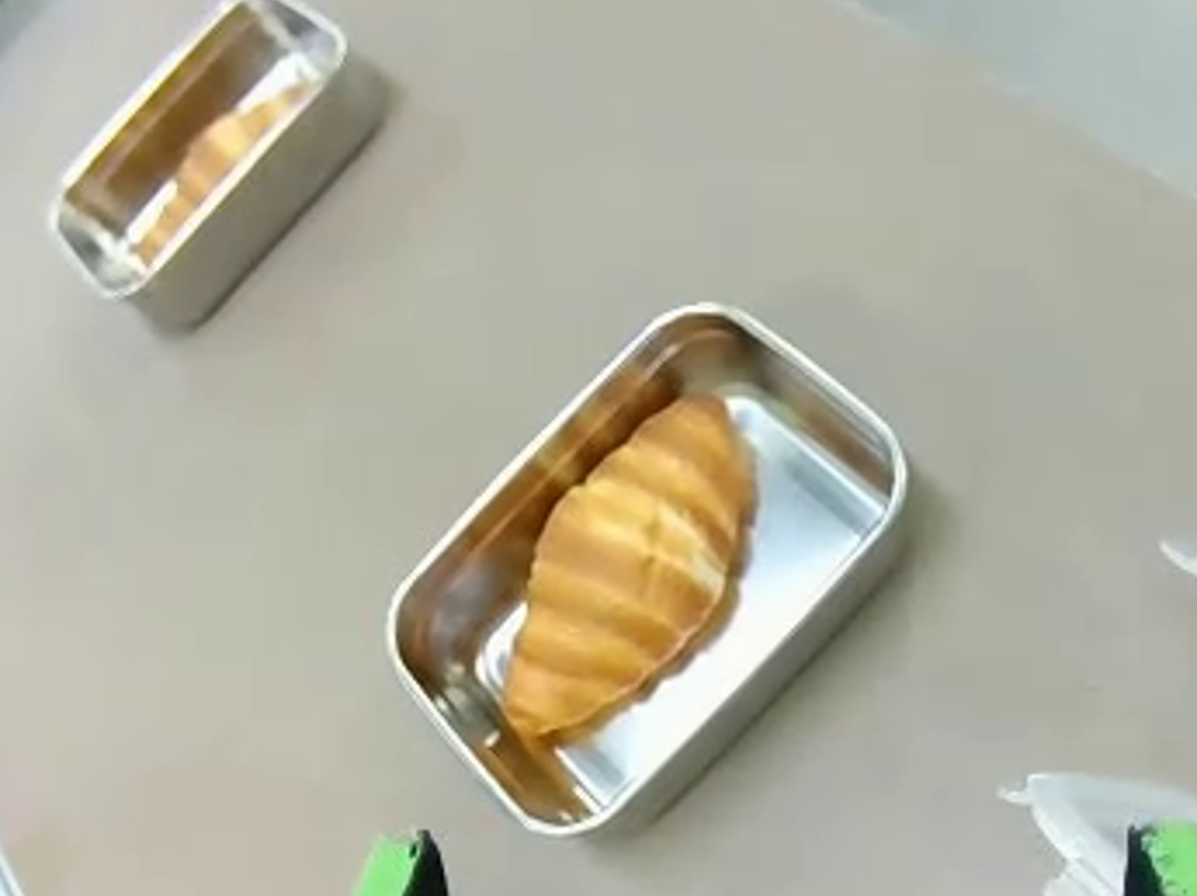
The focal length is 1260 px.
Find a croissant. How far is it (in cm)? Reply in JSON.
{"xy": [640, 546], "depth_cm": 45.2}
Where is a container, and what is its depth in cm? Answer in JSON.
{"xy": [824, 456], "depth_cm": 48.6}
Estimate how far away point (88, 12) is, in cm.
82.6
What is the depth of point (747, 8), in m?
0.594
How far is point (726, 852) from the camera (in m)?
0.441
